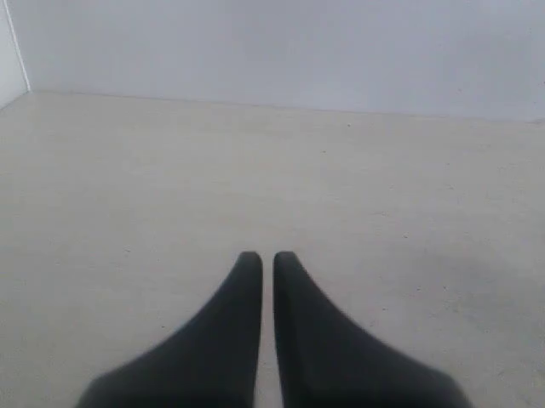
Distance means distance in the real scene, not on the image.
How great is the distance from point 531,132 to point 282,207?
43.2 cm

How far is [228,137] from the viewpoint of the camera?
1.824 ft

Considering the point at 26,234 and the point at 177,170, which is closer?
the point at 26,234

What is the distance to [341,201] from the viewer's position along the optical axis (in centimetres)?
44.8

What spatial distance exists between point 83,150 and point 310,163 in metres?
0.273

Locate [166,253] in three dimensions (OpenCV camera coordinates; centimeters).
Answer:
(-9.2, 6.0, 36.8)

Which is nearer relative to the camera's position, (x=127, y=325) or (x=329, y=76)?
(x=127, y=325)

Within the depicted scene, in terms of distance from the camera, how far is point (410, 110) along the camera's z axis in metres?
0.643

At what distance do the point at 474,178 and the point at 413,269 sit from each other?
0.651 ft

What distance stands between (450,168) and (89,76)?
52.1cm

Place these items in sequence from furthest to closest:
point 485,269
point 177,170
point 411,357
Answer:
1. point 177,170
2. point 485,269
3. point 411,357

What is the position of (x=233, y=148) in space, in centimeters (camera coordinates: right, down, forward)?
(-4.7, -4.7, 53.3)

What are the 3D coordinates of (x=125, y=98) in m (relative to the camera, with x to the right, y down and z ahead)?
(-0.221, -0.133, 0.642)

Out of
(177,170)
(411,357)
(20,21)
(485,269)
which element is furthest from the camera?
(20,21)

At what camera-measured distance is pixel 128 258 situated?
361mm

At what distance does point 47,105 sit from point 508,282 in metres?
0.610

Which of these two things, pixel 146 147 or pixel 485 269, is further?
pixel 146 147

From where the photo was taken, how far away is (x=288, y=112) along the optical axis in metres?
0.634

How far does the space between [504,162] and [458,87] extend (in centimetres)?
14.1

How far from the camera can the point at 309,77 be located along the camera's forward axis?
61.4 centimetres

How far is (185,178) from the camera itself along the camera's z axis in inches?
18.43

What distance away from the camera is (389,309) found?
0.331 m

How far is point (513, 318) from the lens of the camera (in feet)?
1.092
